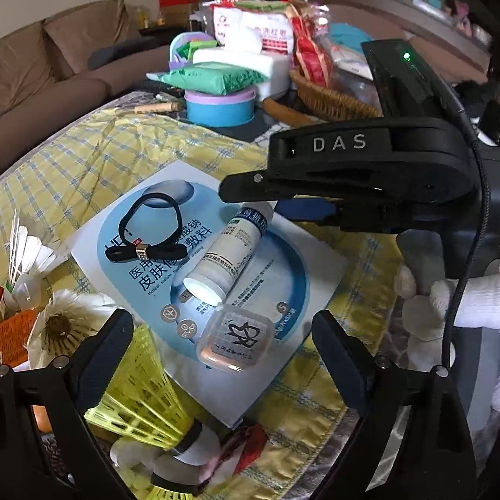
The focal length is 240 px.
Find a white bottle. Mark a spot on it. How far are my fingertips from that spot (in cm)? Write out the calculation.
Where the fingertips would meet: at (221, 310), depth ≈ 13.1 cm
White bottle: at (223, 262), depth ≈ 12.9 cm
Ahead = object depth − fingertip depth = 12.9 − 13.1 = -0.2 cm
Right of the fingertips ≈ 0.1 cm
Down from the fingertips ≈ -2.7 cm
Straight-line distance = √(ahead² + right² + down²) = √((-0.2)² + 0.1² + (-2.7)²) = 2.7 cm
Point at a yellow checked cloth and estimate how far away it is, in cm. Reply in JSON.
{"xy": [107, 153], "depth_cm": 27.2}
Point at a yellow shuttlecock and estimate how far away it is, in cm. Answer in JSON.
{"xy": [139, 405], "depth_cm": 8.6}
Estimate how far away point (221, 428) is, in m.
0.11
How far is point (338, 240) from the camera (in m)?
0.18
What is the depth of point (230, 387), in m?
0.11
